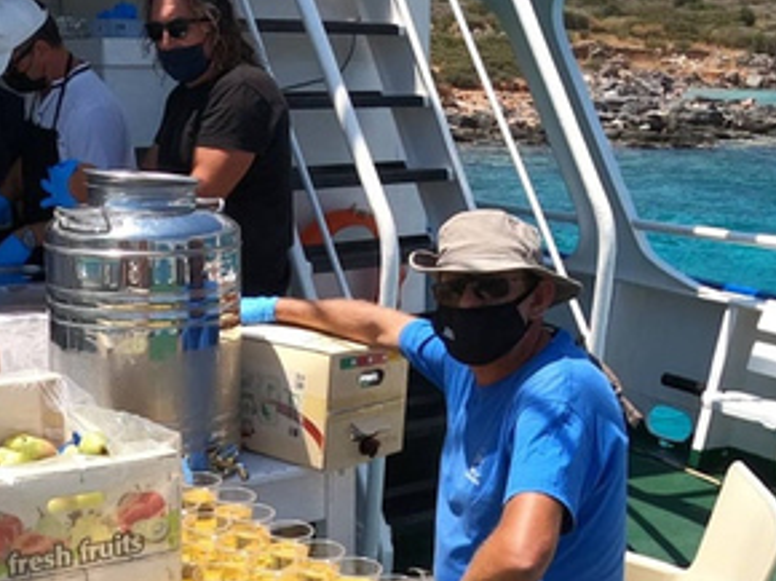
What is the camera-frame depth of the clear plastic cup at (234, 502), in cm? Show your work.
Opposite edges: (217, 497), (256, 497)
True span parallel to the image plane: about 7.9 cm
Span in pixels = 256 - 217 = 39 px
Focal length: about 1160 px
Depth = focal length * true span / span in pixels = 1160 * 7.9 / 39 = 235.0 cm
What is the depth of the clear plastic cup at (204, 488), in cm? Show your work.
Opposite edges: (199, 471), (198, 510)
True span parallel to the image plane: about 7.4 cm
Span in pixels = sqrt((199 - 198)^2 + (510 - 471)^2) = 39 px
Depth = focal length * true span / span in pixels = 1160 * 7.4 / 39 = 220.1 cm
